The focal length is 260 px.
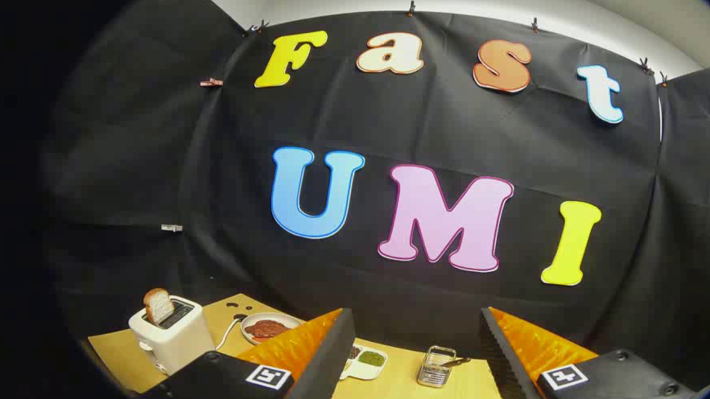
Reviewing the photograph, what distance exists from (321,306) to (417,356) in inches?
14.38

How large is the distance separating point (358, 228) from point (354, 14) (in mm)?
985

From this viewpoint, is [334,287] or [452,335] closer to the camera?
[452,335]

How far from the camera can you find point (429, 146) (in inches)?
27.95

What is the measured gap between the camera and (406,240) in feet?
2.364

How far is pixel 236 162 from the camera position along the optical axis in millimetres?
977

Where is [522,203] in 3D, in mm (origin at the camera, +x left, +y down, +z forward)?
(-449, 11, 610)

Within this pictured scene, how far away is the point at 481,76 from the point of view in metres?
0.672

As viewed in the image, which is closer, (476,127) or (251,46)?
(476,127)

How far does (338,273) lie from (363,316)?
0.178 meters

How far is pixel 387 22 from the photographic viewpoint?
0.795 m

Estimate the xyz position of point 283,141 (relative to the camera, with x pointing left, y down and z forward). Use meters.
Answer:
(0.259, -0.231, 0.890)

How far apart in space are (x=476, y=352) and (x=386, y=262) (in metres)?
0.450

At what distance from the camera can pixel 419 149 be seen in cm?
72.0

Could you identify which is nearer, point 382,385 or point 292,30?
point 382,385

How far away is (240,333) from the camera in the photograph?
65.8 cm

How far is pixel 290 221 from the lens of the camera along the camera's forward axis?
865mm

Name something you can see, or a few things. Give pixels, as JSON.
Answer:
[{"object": "toaster", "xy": [171, 341]}]
